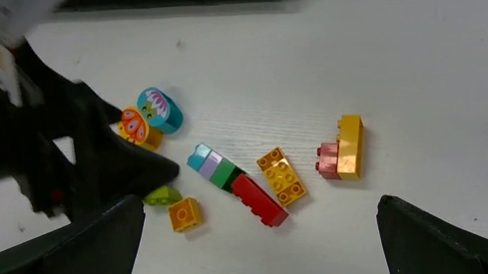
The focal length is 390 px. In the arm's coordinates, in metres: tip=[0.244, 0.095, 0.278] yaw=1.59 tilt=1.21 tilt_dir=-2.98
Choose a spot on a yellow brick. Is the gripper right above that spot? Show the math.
Yellow brick: pixel (351, 126)
Going straight down, the gripper lands at: (357, 252)
Gap right in the image ≈ 0.008 m
Gap up in the image ≈ 0.124 m
Image right, in the arm's axes = (cos(yaw), sin(yaw)) = (cos(1.59), sin(1.59)) = (-0.019, 1.000)
Image up, in the arm's axes = (-sin(yaw), cos(yaw)) = (-1.000, -0.019)
Move = gap right * image right + gap up * image up = 0.008 * (-0.019, 1.000) + 0.124 * (-1.000, -0.019) = (-0.124, 0.006) m
Target = tip + move = (0.244, 0.095) + (-0.124, 0.006) = (0.120, 0.101) m
Distance to move = sqrt((-0.124)^2 + 0.006^2) = 0.124 m
Lined up (within 0.02 m)? 0.124 >= 0.02, so no
